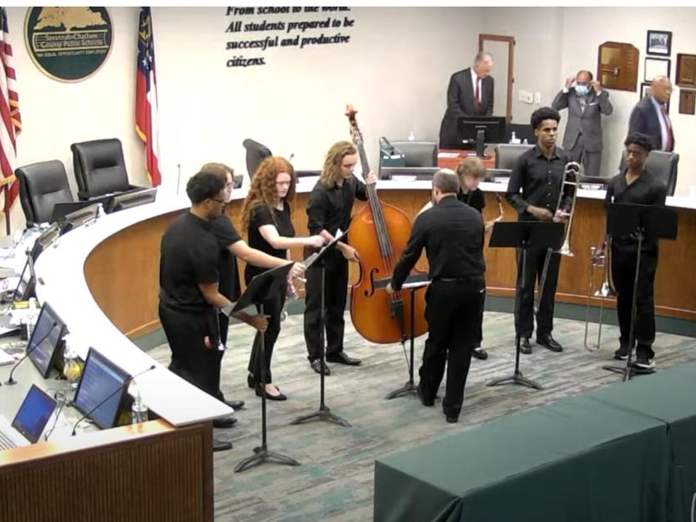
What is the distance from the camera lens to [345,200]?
25.3 ft

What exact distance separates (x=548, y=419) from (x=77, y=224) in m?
3.97

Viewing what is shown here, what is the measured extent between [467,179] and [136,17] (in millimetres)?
4824

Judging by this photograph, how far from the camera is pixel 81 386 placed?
5.01 metres

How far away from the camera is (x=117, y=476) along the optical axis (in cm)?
428

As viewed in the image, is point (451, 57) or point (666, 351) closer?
point (666, 351)

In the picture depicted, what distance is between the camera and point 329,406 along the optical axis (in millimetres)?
7363

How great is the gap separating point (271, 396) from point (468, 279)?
4.91 feet

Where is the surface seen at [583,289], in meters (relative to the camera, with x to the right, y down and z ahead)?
(1.83, 0.22, 9.33)

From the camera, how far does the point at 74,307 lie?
5.98 meters

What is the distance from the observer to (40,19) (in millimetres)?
10524

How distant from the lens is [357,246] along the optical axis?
740 centimetres

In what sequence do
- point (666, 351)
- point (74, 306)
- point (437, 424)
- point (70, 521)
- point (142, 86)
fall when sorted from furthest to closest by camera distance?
point (142, 86)
point (666, 351)
point (437, 424)
point (74, 306)
point (70, 521)

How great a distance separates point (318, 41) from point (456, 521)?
9.13m

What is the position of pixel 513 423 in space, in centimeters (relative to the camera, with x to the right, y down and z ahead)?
(67, 66, 489)

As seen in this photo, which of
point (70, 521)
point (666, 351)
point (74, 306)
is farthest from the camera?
point (666, 351)

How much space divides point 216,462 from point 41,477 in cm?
239

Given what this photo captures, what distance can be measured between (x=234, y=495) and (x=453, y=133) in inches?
302

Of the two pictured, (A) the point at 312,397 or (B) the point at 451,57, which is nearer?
(A) the point at 312,397

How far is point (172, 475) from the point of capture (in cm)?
440

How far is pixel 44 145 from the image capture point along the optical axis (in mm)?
10742

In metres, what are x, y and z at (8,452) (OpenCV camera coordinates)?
(-1.18, 0.67, 4.16)

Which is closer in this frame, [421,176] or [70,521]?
[70,521]
